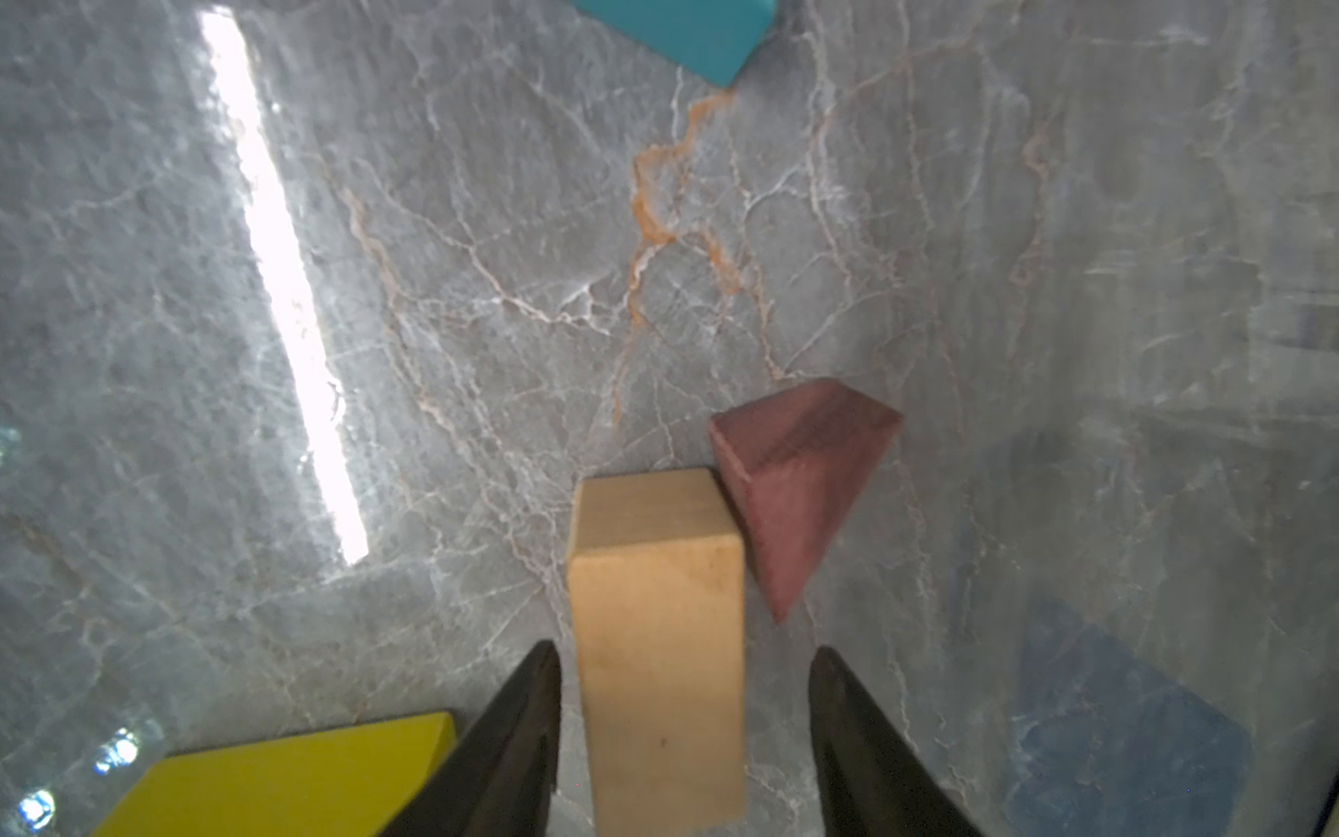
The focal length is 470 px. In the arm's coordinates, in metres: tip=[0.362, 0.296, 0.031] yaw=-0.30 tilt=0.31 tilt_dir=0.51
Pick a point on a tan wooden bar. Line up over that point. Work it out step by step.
Tan wooden bar: at (657, 616)
Going straight down, the gripper lands at: (681, 675)
Offset right in the image: about -0.007 m
Offset up in the image: about 0.021 m
Image right, in the arm's axes = (cos(yaw), sin(yaw)) = (cos(-0.30), sin(-0.30)) = (0.955, -0.296)
Image up, in the arm's axes = (-sin(yaw), cos(yaw)) = (0.296, 0.955)
Move = offset right * image right + offset up * image up = -0.007 * (0.955, -0.296) + 0.021 * (0.296, 0.955) = (0.000, 0.022) m
Target = tip + move = (0.362, 0.296) + (0.000, 0.022) = (0.362, 0.318) m
Distance to move = sqrt(0.000^2 + 0.022^2) = 0.022 m
Lined up before the move (within 0.02 m)? 0.022 >= 0.02, so no
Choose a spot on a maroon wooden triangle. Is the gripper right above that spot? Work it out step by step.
Maroon wooden triangle: at (796, 494)
Going straight down, the gripper lands at: (681, 675)
Offset right in the image: about 0.017 m
Offset up in the image: about 0.040 m
Image right, in the arm's axes = (cos(yaw), sin(yaw)) = (cos(-0.30), sin(-0.30)) = (0.955, -0.296)
Image up, in the arm's axes = (-sin(yaw), cos(yaw)) = (0.296, 0.955)
Move = offset right * image right + offset up * image up = 0.017 * (0.955, -0.296) + 0.040 * (0.296, 0.955) = (0.028, 0.033) m
Target = tip + move = (0.362, 0.296) + (0.028, 0.033) = (0.390, 0.329) m
Distance to move = sqrt(0.028^2 + 0.033^2) = 0.043 m
Lined up (within 0.02 m)? 0.043 >= 0.02, so no
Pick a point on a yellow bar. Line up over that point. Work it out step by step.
Yellow bar: at (289, 774)
Going straight down, the gripper lands at: (681, 675)
Offset right in the image: about -0.080 m
Offset up in the image: about -0.020 m
Image right, in the arm's axes = (cos(yaw), sin(yaw)) = (cos(-0.30), sin(-0.30)) = (0.955, -0.296)
Image up, in the arm's axes = (-sin(yaw), cos(yaw)) = (0.296, 0.955)
Move = offset right * image right + offset up * image up = -0.080 * (0.955, -0.296) + (-0.020) * (0.296, 0.955) = (-0.082, 0.005) m
Target = tip + move = (0.362, 0.296) + (-0.082, 0.005) = (0.280, 0.301) m
Distance to move = sqrt((-0.082)^2 + 0.005^2) = 0.082 m
Lined up before the move (within 0.02 m)? 0.082 >= 0.02, so no
